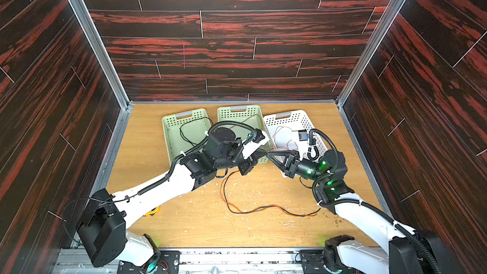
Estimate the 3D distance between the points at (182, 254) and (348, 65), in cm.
108.2
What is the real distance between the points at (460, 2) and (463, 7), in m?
0.016
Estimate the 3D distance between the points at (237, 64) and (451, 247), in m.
0.960
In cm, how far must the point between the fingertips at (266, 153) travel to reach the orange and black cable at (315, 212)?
33.6
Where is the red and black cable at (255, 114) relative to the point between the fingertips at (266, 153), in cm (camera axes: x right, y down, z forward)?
1.7, -14.5, 37.2
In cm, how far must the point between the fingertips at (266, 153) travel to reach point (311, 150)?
13.9
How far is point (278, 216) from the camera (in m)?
0.855
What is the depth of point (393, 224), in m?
0.465
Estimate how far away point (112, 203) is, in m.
0.442
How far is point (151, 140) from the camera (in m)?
1.067
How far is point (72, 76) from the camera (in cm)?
83.9
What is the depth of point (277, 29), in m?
0.916
